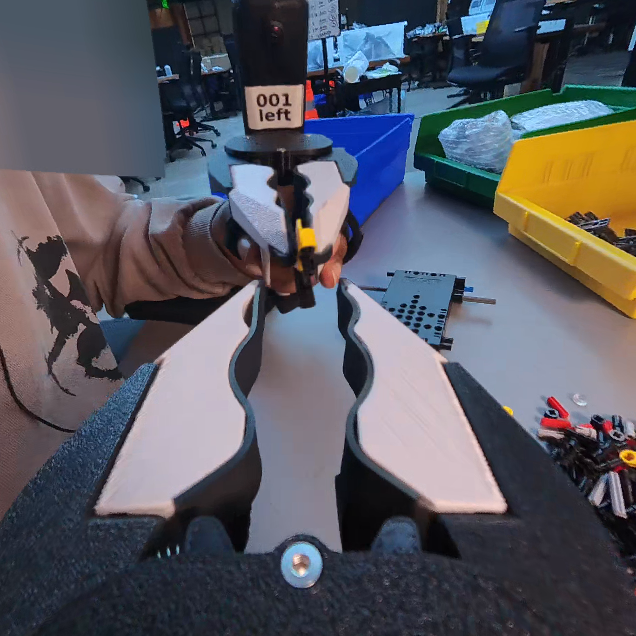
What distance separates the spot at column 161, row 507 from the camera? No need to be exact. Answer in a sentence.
Along the camera's viewing axis, the spot at column 161, row 507 is 0.06 metres out.
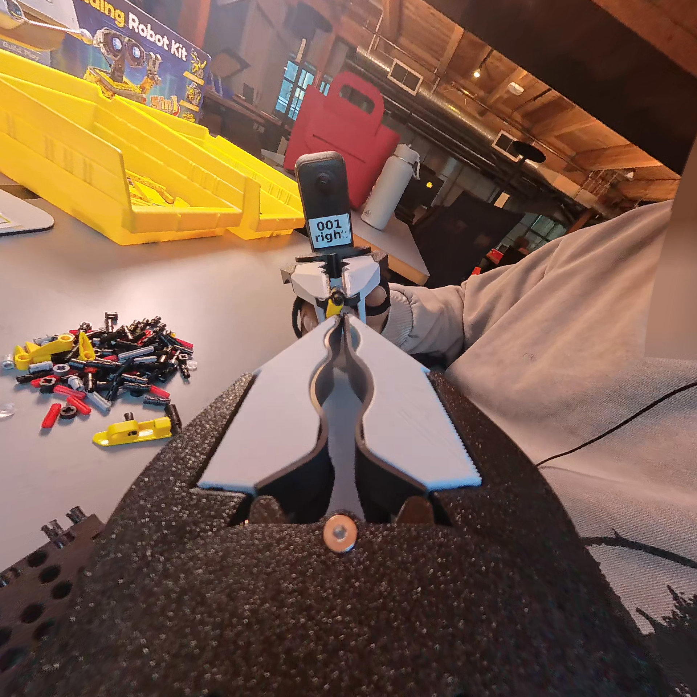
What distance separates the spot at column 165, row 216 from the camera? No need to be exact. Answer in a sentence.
Along the camera's viewing axis, the spot at column 165, row 216 is 0.35 metres out.
